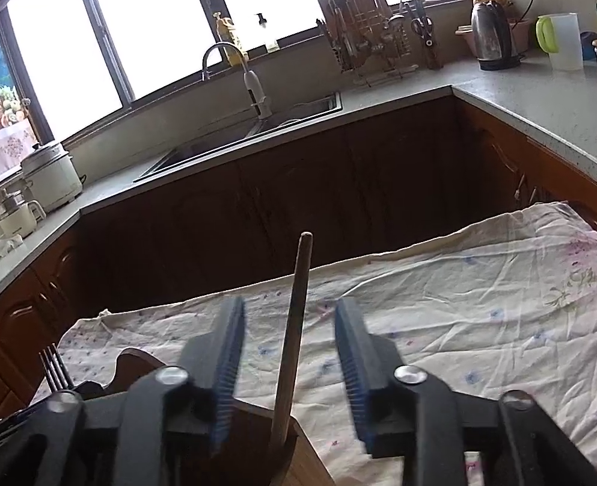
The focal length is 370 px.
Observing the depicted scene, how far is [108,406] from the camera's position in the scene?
0.247 feet

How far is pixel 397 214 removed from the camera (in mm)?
1197

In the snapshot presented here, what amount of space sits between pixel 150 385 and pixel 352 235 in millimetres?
1199

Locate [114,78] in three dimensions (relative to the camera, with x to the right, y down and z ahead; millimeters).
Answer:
(-1020, -892, 1721)

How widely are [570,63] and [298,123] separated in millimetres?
875

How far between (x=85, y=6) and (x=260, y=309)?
2.08m

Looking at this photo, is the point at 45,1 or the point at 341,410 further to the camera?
the point at 45,1

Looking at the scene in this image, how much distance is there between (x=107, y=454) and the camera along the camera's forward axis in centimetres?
7.0

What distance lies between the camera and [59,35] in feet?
5.23

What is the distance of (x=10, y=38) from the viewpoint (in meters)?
1.54

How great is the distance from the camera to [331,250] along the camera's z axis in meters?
1.30

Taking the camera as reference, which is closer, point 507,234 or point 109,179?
point 507,234

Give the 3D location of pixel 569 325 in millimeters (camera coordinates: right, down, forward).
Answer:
(250, 82, 270)

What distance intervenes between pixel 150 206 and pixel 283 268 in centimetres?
53.5

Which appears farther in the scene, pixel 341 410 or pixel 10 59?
pixel 10 59

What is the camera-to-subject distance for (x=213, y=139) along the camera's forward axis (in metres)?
1.52

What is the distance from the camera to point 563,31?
0.69 meters

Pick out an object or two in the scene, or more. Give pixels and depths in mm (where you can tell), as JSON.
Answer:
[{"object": "wooden stick", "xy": [293, 339]}, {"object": "cloth-covered table", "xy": [548, 309], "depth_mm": 298}, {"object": "dish rack", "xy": [362, 38], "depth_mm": 1242}, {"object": "kettle", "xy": [491, 35], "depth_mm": 915}]
